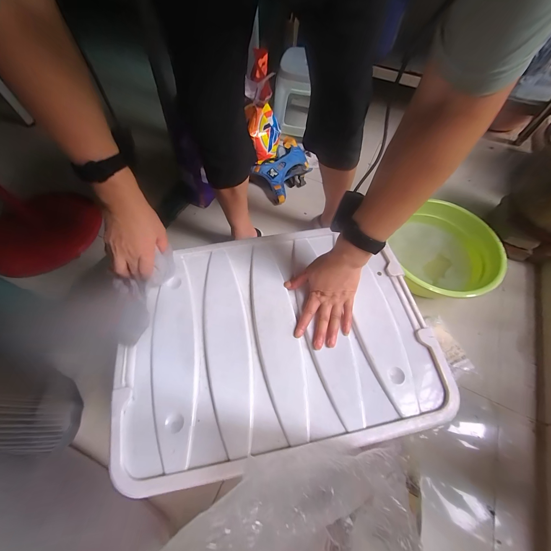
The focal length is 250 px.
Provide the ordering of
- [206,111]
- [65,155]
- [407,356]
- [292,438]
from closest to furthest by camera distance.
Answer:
[292,438] → [407,356] → [206,111] → [65,155]

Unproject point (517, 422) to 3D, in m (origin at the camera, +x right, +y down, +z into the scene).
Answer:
(0.588, 0.357, 0.600)

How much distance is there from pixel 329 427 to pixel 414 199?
0.344 metres

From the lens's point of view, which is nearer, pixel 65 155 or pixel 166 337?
pixel 166 337

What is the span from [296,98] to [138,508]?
5.674 feet

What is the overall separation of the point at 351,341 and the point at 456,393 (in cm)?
17.1

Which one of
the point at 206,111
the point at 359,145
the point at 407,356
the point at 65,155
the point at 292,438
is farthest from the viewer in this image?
the point at 65,155

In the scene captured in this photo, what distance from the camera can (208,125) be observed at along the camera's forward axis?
0.491m

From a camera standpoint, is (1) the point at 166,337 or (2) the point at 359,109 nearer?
(1) the point at 166,337

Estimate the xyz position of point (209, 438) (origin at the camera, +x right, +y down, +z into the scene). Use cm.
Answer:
(-9.6, 23.9, 36.3)

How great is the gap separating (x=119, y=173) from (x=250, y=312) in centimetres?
30.1

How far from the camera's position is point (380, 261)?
517 mm

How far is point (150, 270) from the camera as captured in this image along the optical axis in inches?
17.11

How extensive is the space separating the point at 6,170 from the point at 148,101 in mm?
894

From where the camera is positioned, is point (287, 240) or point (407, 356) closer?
point (407, 356)

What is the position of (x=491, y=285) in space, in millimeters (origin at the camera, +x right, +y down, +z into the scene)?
(649, 31, 744)

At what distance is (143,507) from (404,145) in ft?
2.648

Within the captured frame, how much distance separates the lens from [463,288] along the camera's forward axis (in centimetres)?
79.5

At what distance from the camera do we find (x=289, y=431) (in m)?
0.372

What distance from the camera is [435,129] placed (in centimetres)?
25.7

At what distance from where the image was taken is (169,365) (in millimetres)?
413

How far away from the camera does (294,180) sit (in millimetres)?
1038

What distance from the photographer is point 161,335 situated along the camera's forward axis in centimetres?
43.5
